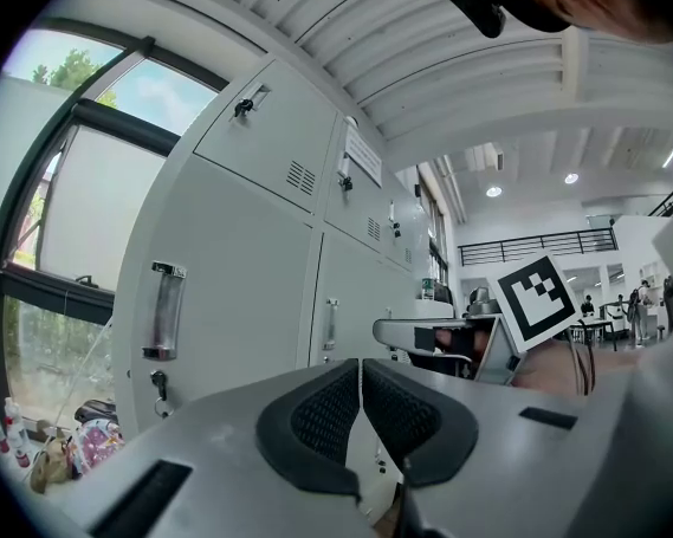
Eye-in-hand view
* **sensor-to-point at (266, 154) distance:** 31.2cm.
* **viewer distance to the point at (218, 264):** 23.9cm.
* **the point at (405, 172) depth estimate:** 225.7cm.
* **the point at (442, 234) vs the point at (323, 348) closest:** The point at (323, 348).
* **closer: the point at (280, 123) or the point at (356, 235):** The point at (280, 123).
